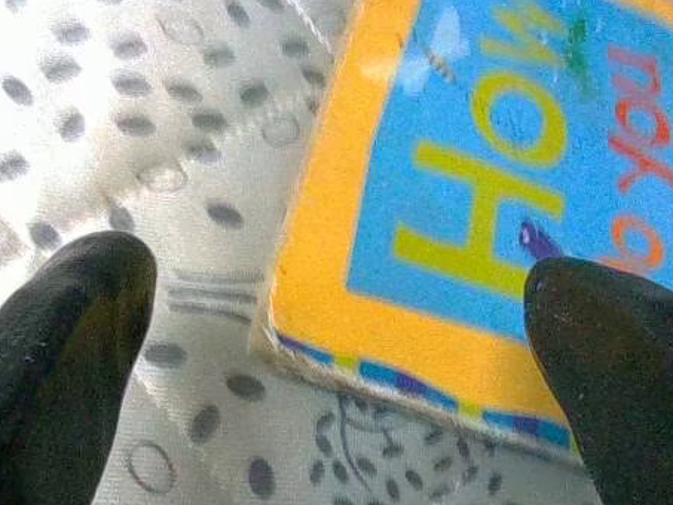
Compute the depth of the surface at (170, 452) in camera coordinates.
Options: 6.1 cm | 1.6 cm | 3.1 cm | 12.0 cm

12.0 cm

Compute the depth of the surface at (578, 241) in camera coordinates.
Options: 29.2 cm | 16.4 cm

16.4 cm

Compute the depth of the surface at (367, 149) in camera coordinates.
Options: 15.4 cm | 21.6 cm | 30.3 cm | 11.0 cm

15.4 cm

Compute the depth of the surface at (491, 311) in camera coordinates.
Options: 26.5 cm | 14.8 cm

14.8 cm

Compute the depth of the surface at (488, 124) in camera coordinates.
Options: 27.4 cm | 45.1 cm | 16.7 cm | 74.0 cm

16.7 cm

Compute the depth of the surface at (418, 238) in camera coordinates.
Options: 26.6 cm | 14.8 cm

14.8 cm

